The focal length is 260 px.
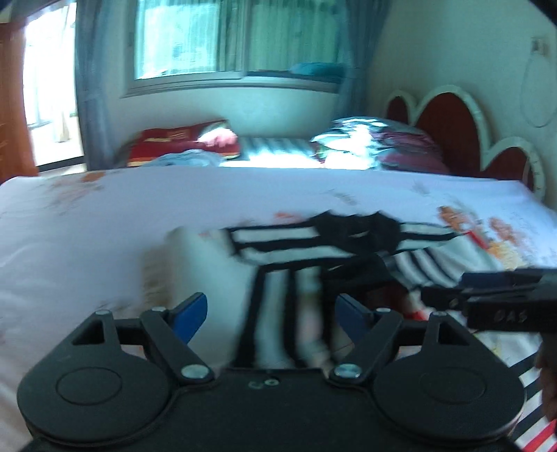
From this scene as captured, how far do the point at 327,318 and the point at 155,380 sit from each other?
204mm

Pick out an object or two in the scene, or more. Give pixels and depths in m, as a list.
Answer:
- striped sweater [278,312]: 0.238 m

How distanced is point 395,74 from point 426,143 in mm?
1004

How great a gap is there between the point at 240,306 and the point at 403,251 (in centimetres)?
23.0

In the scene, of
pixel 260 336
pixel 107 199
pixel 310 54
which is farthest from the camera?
pixel 310 54

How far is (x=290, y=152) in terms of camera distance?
1.51m

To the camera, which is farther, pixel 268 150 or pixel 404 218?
pixel 268 150

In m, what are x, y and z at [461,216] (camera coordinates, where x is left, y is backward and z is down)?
(-0.405, -0.446, -0.042)

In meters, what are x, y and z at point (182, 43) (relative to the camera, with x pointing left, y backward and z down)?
(0.643, -1.388, -1.379)

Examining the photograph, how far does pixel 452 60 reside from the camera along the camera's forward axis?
1.04 m

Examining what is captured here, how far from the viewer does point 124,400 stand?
0.04 metres

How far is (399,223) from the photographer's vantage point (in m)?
0.39

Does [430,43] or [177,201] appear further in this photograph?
[430,43]

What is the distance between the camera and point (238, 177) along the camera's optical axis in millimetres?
488

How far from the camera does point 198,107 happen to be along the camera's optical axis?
159.8cm

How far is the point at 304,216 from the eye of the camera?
0.40 m

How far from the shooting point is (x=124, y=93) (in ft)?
4.68

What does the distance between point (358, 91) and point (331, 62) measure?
18.02 inches
